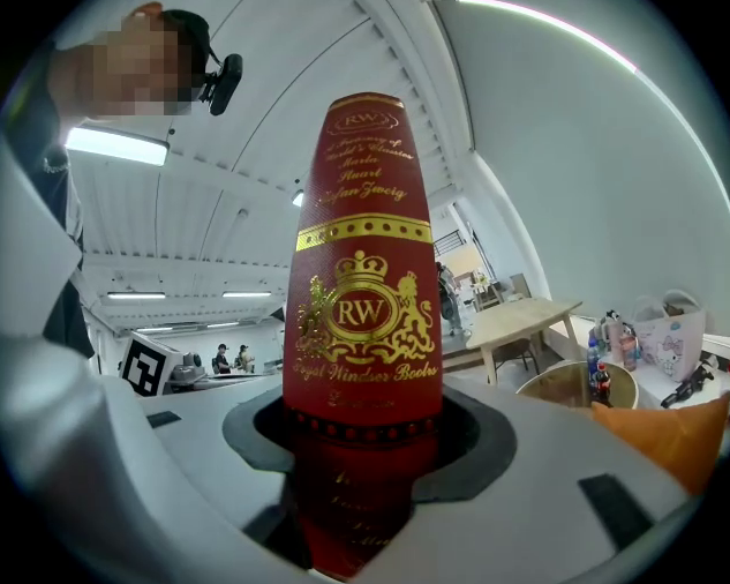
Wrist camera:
**Question:** distance camera the surface at x=284, y=163
A) 1.46 metres
B) 0.73 metres
C) 2.07 metres
D) 1.04 metres
**Answer:** A

**Question:** What depth would a depth sensor at the camera report for the surface at x=474, y=142?
A) 0.92 metres
B) 1.40 metres
**Answer:** B

**Question:** Tell me how much more distant the surface at x=448, y=298 is than the surface at x=223, y=222.
A) 1.30 metres
B) 2.74 metres
C) 1.89 metres
D) 0.89 metres
**Answer:** A

